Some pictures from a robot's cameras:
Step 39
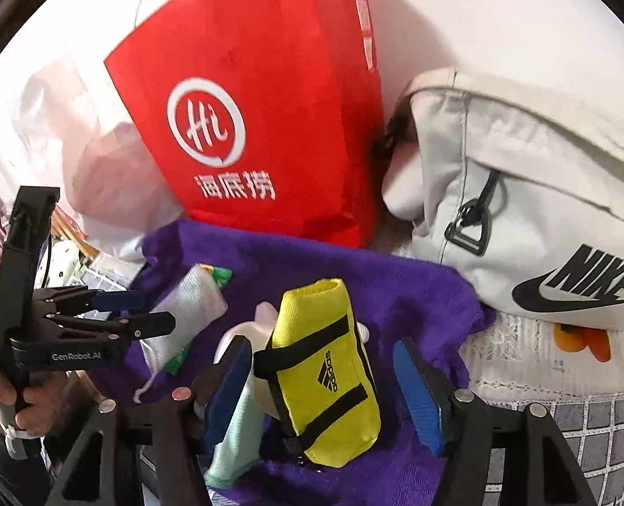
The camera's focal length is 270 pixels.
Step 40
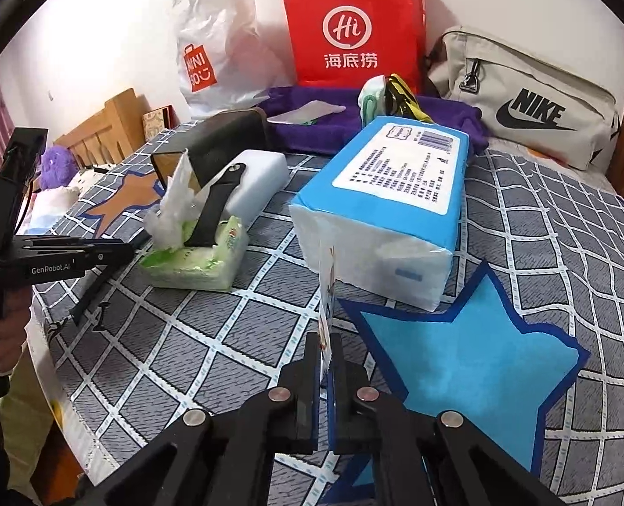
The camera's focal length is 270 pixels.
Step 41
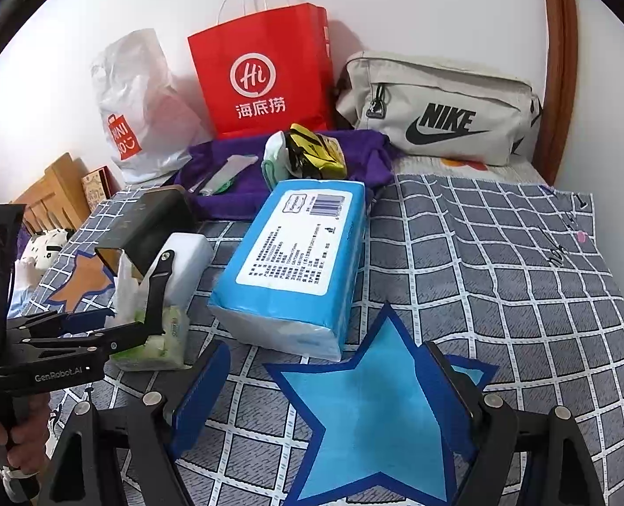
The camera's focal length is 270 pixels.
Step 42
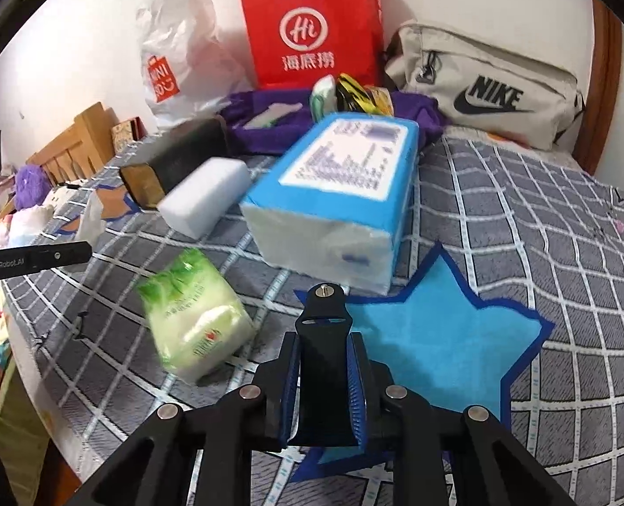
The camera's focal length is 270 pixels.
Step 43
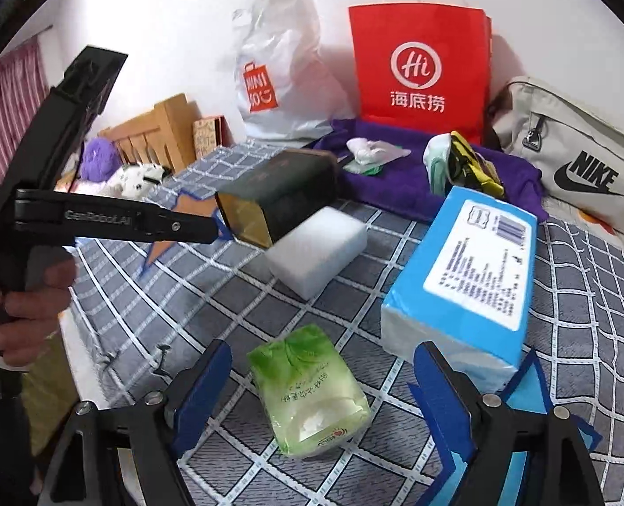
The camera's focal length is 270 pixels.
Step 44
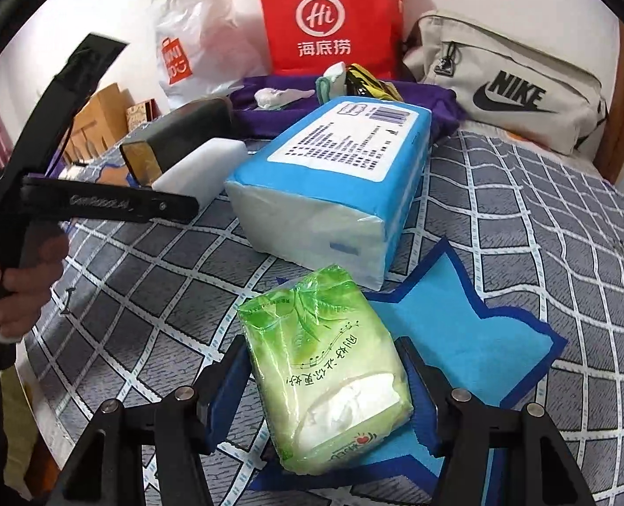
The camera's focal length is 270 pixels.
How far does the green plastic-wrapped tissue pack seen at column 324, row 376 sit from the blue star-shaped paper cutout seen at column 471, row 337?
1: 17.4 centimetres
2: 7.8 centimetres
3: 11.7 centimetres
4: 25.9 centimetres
2
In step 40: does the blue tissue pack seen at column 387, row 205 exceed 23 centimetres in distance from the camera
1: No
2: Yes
1
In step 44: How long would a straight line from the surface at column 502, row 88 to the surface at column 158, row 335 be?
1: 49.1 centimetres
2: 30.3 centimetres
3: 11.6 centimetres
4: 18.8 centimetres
1
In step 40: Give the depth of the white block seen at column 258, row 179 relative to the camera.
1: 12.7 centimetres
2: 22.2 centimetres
2
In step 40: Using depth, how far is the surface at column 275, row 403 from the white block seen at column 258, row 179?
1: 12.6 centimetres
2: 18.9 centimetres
2
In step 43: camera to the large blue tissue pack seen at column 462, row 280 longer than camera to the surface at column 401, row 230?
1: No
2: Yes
1
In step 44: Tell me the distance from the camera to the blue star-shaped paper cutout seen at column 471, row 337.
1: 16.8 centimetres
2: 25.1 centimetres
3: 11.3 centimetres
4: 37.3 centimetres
3
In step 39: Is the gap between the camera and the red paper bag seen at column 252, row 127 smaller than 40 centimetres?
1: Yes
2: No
1
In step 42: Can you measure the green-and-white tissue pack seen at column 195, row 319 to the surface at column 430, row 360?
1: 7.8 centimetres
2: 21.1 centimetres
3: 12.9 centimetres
3
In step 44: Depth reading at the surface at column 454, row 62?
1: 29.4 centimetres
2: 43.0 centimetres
1
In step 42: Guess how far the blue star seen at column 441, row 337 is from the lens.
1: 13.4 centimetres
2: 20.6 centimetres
1
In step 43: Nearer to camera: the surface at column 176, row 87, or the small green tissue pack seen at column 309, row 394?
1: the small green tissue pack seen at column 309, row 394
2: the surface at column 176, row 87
1
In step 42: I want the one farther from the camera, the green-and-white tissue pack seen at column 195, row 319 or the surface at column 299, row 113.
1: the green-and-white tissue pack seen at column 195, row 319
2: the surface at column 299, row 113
2
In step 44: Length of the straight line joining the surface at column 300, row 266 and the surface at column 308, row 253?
1.7 centimetres
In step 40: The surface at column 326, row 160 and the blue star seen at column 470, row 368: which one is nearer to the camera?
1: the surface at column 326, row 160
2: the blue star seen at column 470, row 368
2
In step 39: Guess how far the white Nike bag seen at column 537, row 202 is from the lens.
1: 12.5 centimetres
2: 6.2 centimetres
1
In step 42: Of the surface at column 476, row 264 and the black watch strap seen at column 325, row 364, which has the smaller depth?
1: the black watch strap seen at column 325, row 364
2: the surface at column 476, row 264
1
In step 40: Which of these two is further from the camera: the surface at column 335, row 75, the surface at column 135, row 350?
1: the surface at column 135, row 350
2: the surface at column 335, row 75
2
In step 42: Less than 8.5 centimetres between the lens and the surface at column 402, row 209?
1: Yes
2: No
2
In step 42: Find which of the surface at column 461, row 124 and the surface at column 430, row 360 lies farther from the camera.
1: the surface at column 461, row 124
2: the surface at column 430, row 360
1
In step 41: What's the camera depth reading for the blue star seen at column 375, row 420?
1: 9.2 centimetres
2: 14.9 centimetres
2
